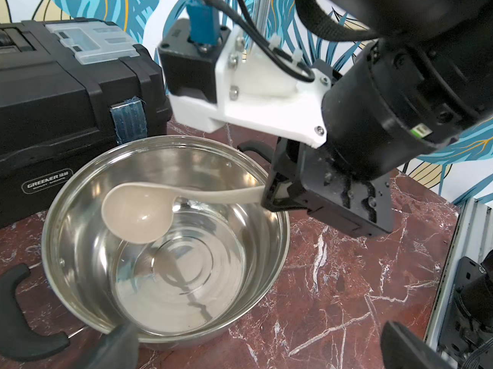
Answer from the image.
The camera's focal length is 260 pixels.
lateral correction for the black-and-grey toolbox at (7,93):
left
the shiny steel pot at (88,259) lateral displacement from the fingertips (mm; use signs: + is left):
198
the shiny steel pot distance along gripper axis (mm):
168
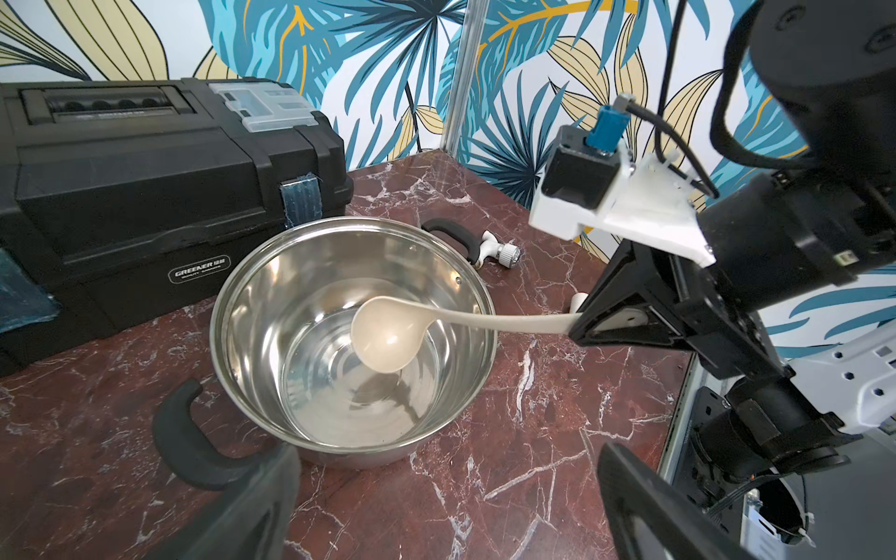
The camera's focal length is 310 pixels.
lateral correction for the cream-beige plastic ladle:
left
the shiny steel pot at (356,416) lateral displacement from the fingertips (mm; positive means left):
101
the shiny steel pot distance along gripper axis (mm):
184
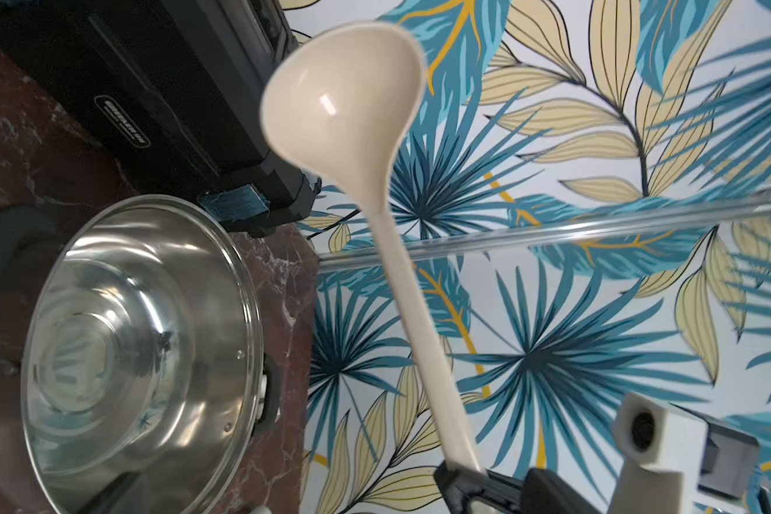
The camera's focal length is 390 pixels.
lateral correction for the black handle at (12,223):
left
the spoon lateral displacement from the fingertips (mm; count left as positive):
-4
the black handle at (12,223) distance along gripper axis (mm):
136
